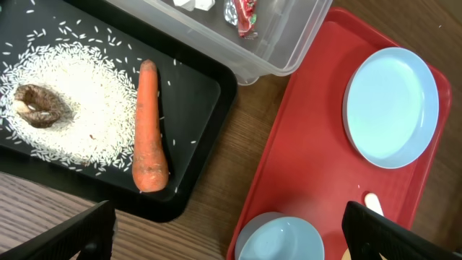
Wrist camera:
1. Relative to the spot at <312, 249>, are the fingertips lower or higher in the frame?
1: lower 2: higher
2
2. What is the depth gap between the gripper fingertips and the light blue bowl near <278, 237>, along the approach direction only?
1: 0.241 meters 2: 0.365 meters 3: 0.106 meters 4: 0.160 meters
4
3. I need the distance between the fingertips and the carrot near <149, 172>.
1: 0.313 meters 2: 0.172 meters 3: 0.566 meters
2
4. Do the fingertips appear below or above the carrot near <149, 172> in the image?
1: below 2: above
1
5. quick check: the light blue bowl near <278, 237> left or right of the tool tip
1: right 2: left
1
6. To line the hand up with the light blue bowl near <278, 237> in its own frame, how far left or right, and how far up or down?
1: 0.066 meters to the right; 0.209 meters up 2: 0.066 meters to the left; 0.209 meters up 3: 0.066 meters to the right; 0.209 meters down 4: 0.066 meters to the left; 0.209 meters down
3
